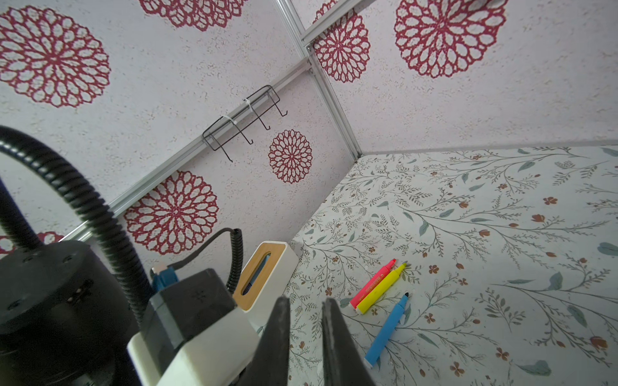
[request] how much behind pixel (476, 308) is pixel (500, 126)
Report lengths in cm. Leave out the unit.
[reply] 19
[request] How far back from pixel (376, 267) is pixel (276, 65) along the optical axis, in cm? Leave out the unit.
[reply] 24
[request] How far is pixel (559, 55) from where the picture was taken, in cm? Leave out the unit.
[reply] 38
